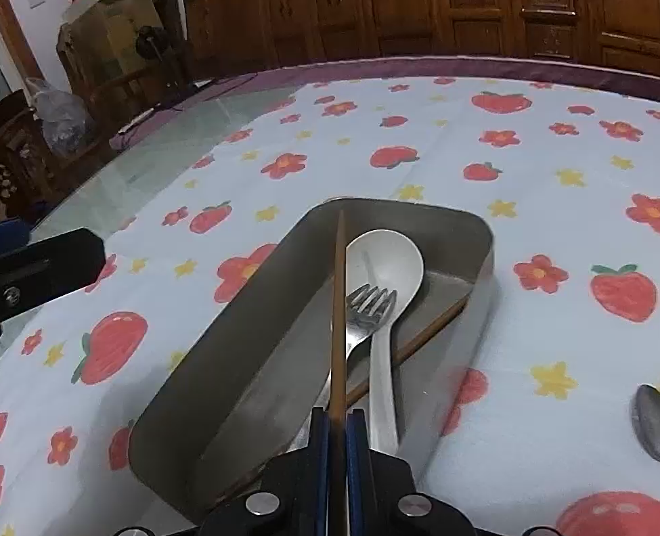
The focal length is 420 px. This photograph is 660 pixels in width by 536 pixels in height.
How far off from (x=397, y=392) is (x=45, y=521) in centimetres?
25.6

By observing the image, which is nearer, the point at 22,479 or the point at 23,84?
the point at 22,479

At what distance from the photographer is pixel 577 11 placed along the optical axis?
0.840 m

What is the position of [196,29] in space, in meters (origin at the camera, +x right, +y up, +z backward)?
(-0.609, 1.122, -1.635)

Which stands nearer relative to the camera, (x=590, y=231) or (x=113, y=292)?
(x=590, y=231)

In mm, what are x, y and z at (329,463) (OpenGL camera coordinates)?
(0, -49, -96)

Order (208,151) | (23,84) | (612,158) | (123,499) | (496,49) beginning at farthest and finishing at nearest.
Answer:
(23,84)
(496,49)
(208,151)
(612,158)
(123,499)

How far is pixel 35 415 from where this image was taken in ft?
0.912

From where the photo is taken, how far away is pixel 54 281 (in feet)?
0.355

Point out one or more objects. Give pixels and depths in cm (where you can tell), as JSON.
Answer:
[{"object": "strawberry-and-flower tablecloth", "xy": [577, 189], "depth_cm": 31.1}, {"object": "metal tray", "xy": [231, 365], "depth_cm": 23.0}, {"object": "dark brown chopstick", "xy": [338, 338]}]

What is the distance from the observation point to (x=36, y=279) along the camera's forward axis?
10.0 cm

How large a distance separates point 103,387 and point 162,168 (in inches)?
16.86

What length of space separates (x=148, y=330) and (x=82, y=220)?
383mm

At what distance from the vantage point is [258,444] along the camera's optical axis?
211 mm

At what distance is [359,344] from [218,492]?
0.379ft

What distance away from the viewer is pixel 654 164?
315 millimetres

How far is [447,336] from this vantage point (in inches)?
9.17

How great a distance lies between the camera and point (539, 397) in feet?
0.621
